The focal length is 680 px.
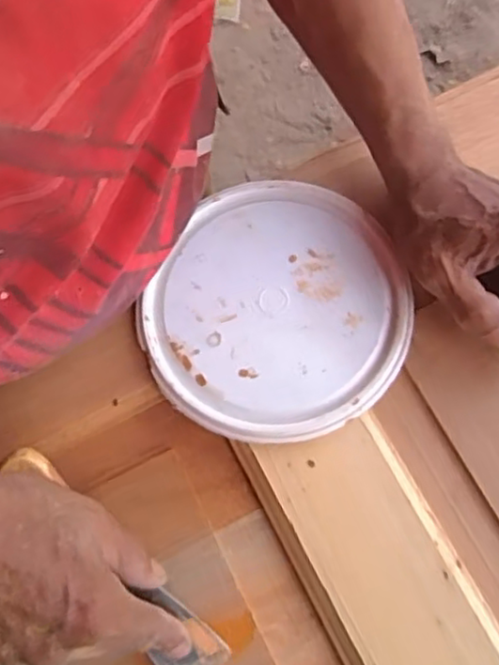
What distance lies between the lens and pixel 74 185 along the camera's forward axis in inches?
11.88

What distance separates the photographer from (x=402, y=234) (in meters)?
0.428

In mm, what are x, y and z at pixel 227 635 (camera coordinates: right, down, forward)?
(-12, 177, 402)

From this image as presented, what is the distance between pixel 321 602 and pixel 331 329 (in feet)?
0.543

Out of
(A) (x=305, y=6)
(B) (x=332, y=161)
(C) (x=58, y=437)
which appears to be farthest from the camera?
(B) (x=332, y=161)

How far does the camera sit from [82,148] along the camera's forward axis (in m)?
0.292

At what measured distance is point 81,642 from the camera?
0.312m

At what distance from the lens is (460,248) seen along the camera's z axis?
0.400m

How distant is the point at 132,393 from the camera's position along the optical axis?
17.50 inches

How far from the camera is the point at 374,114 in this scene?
412 mm

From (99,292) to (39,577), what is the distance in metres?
0.154

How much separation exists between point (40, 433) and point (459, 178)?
0.309 meters

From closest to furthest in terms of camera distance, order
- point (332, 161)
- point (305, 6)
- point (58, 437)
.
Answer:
point (305, 6) → point (58, 437) → point (332, 161)

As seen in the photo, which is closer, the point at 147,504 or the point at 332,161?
the point at 147,504

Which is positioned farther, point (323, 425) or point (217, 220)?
point (217, 220)

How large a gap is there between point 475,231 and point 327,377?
126 millimetres

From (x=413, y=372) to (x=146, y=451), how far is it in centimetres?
18.2

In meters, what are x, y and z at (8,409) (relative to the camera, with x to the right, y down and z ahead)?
(-0.154, 0.049, 0.444)

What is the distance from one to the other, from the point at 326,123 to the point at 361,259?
39.53 inches

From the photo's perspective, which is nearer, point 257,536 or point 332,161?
point 257,536

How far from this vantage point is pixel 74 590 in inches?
12.29

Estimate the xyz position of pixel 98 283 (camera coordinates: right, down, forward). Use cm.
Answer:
(-8.5, -2.8, 38.3)

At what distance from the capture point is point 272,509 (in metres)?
0.423
